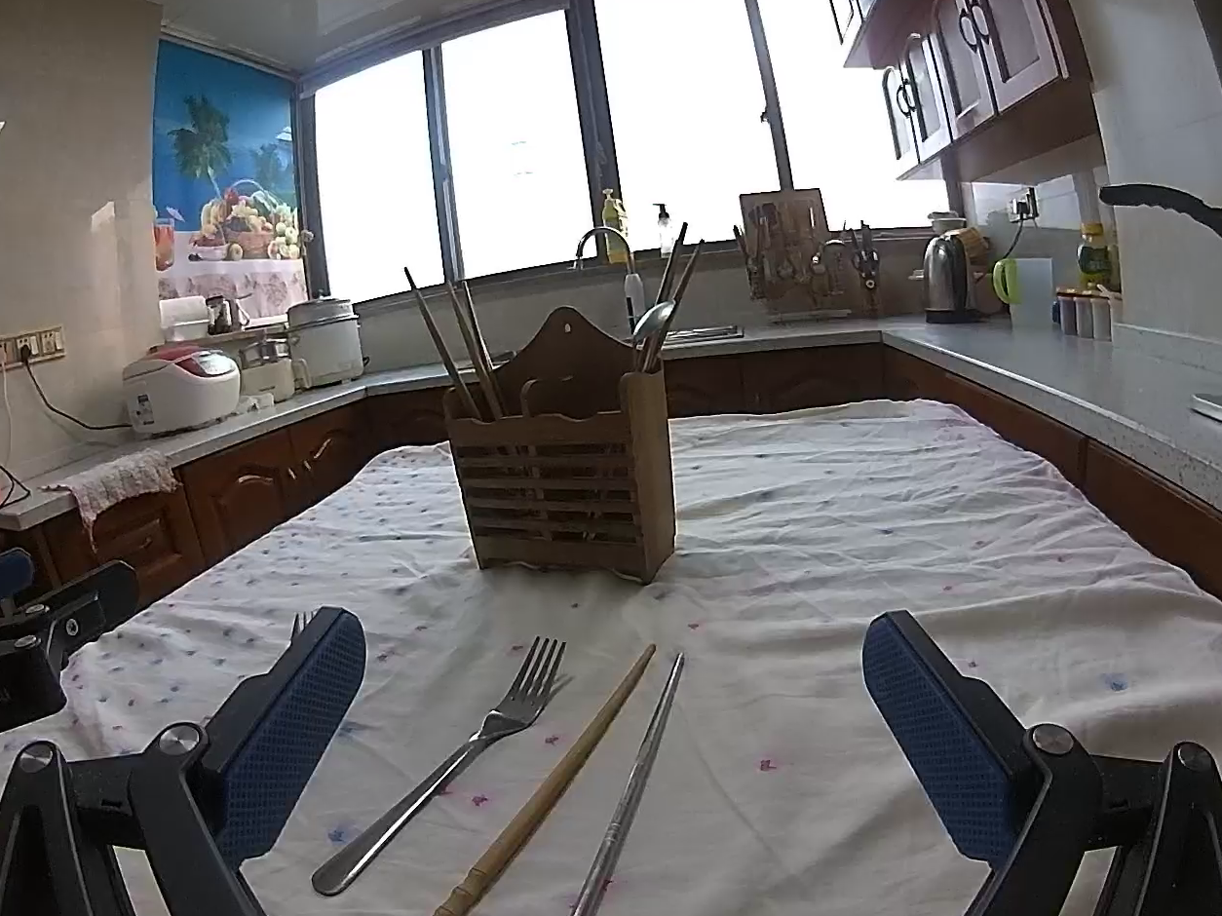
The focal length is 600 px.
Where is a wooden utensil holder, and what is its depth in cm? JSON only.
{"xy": [568, 479], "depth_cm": 39.7}
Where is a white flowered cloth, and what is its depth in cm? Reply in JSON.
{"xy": [890, 549], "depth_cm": 37.1}
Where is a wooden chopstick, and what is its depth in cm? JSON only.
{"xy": [520, 820], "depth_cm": 19.2}
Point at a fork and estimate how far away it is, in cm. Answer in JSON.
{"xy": [452, 754], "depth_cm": 23.4}
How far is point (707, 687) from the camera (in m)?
0.27
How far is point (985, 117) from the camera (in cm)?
97.1
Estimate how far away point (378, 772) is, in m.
0.23
